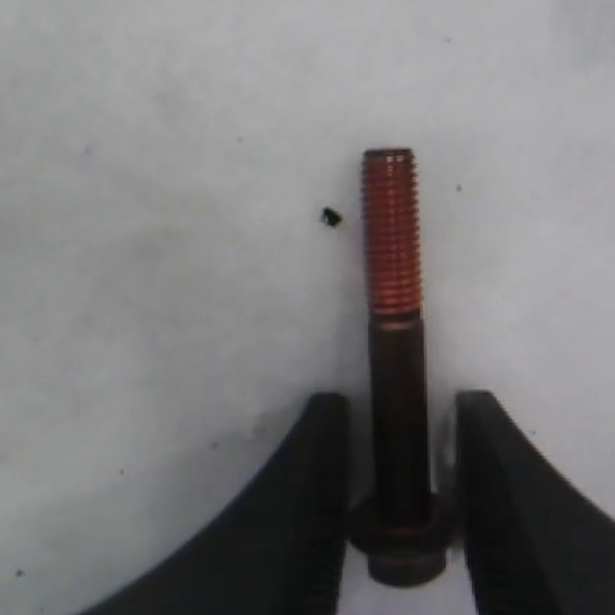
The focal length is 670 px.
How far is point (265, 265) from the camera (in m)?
0.107
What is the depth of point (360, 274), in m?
0.113
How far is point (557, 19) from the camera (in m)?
0.115
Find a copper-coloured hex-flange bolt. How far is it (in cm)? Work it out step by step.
Position in the image: (400, 527)
Endpoints: (400, 149), (400, 585)
Size in the image = 585 − 149 = 436 px
Actual size ≈ 7.2 cm
Depth = focal length × actual size / size in the image = 670 × 7.2 / 436 = 11.1 cm
